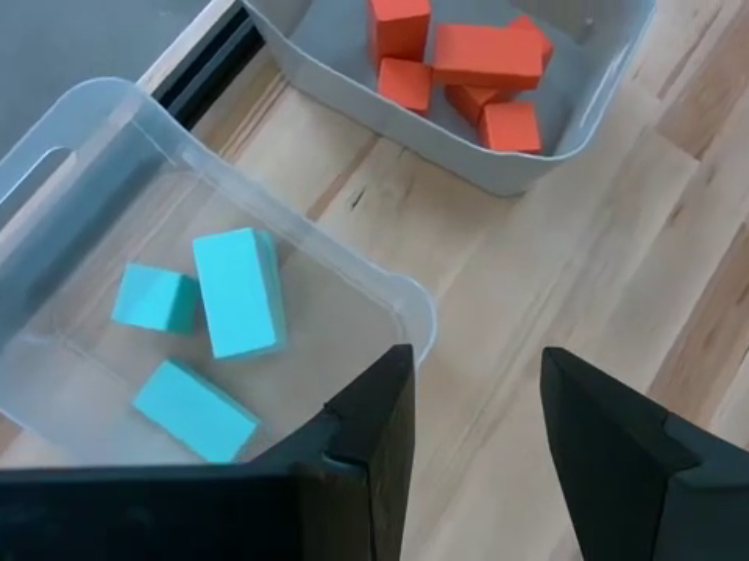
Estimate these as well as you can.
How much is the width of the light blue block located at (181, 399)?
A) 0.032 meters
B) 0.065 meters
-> A)
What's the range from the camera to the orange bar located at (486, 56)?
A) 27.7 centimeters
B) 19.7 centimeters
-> A)
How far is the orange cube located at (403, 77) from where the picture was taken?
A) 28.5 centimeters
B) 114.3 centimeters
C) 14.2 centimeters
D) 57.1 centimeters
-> A)
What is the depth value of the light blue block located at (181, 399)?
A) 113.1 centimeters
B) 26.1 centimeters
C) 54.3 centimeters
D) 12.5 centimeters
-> B)
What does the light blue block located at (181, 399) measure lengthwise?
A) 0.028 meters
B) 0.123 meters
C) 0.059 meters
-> C)
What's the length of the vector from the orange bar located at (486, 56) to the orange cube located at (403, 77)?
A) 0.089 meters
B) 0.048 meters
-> B)
